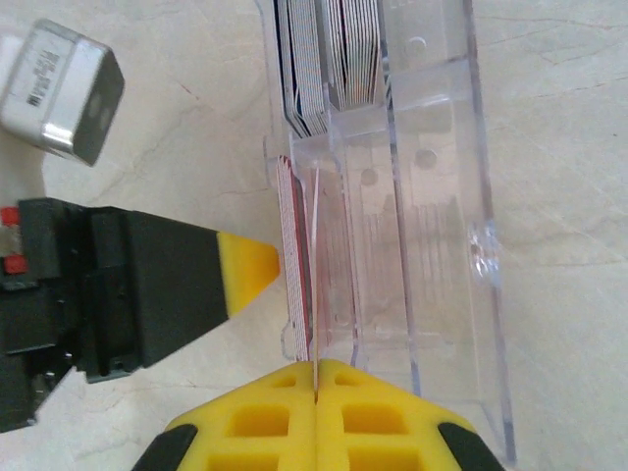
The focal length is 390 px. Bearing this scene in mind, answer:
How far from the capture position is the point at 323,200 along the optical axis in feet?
0.728

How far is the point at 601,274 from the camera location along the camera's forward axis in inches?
6.44

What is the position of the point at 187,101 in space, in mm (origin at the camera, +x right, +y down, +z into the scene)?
(-78, -87, 246)

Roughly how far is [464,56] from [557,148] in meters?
0.060

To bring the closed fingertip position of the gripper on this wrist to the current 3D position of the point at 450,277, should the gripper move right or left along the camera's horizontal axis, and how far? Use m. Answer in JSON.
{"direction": "right", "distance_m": 0.072}

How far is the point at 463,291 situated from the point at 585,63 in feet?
0.376

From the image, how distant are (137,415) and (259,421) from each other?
0.249m

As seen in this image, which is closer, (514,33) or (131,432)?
(514,33)

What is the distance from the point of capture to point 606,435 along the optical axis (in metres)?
0.165

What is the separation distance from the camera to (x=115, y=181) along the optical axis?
0.274 meters

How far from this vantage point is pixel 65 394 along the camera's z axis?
30.3 cm

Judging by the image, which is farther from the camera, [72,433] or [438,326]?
[72,433]

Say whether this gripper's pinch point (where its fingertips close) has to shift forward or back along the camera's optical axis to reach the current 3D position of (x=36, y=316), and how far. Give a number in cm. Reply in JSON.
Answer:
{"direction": "forward", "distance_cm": 1.8}

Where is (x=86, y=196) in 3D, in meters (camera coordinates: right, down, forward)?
(-0.166, -0.030, 0.286)

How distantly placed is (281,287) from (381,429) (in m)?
0.155

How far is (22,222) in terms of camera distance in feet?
0.362

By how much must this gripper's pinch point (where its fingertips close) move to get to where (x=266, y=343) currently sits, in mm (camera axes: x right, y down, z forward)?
(-27, 29, 137)

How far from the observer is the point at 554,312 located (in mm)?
171

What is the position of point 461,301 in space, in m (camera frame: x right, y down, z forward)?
(0.078, 0.033, 0.196)

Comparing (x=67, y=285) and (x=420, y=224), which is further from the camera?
(x=420, y=224)

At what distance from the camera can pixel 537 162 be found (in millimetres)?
171

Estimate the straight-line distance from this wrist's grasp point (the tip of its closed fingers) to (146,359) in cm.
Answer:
8.1

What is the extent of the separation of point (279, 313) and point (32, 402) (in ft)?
0.428

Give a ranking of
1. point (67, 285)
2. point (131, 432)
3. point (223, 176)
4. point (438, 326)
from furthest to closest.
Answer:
point (131, 432) > point (223, 176) > point (438, 326) > point (67, 285)

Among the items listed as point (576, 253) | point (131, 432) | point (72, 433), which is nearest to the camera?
point (576, 253)

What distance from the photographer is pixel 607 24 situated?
0.525ft

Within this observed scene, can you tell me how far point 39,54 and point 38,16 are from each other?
0.231 metres
